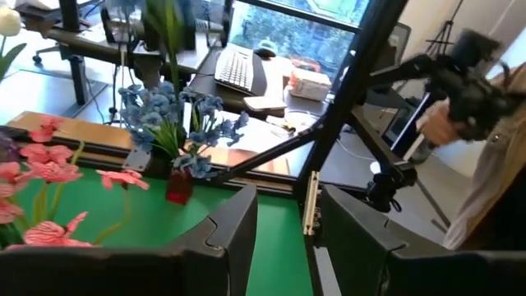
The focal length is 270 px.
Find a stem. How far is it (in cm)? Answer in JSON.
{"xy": [116, 227], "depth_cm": 52.0}
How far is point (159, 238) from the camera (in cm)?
53.7
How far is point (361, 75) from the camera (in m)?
0.510
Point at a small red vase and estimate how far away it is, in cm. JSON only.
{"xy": [179, 185], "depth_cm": 60.4}
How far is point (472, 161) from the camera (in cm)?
290.2
